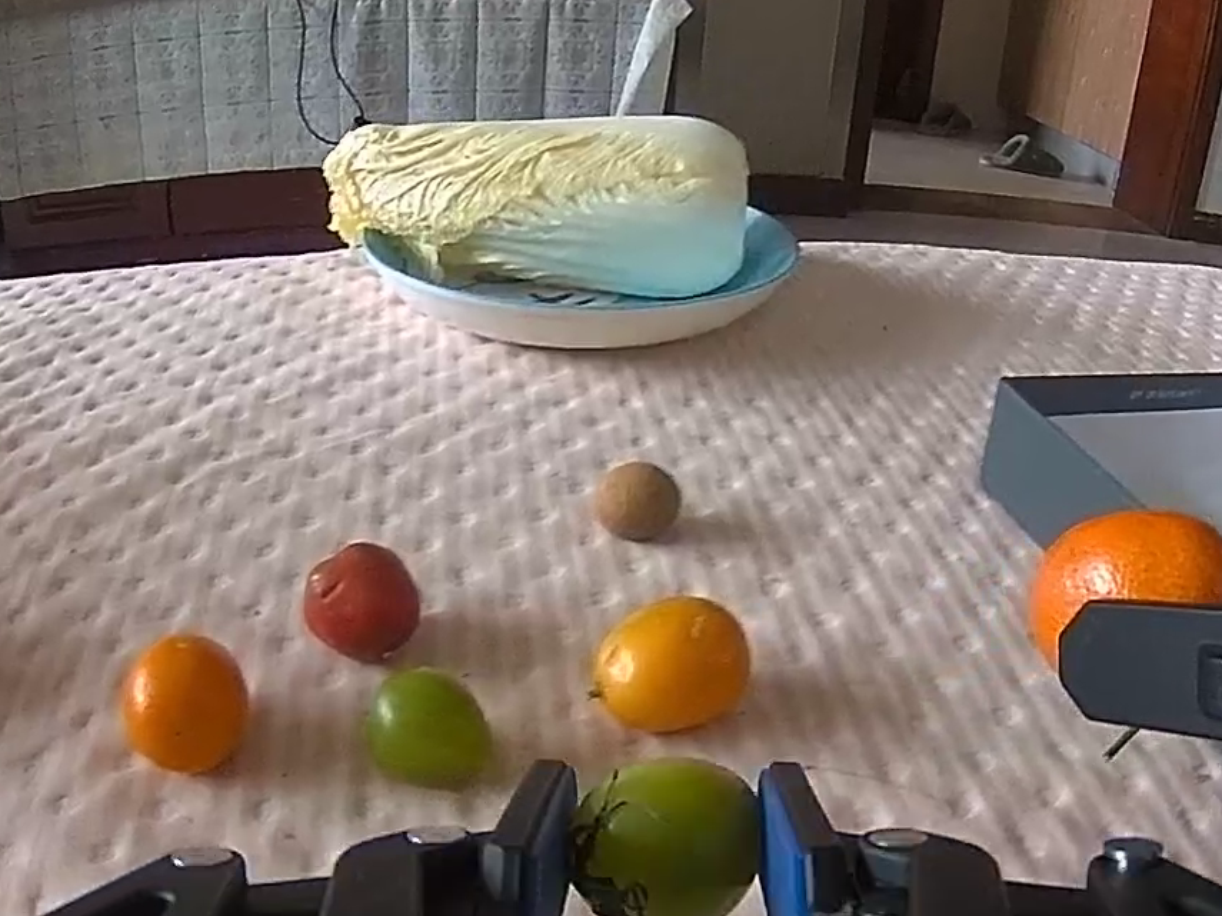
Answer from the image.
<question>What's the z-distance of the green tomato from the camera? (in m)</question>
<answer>0.130</answer>
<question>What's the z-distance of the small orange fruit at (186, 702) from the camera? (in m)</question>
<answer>0.224</answer>
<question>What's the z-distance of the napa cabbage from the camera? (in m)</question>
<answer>0.444</answer>
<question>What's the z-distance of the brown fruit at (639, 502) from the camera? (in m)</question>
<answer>0.322</answer>
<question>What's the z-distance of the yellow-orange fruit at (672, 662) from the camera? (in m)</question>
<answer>0.248</answer>
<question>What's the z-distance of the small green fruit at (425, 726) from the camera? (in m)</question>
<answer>0.230</answer>
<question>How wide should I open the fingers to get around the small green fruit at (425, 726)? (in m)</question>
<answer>0.029</answer>
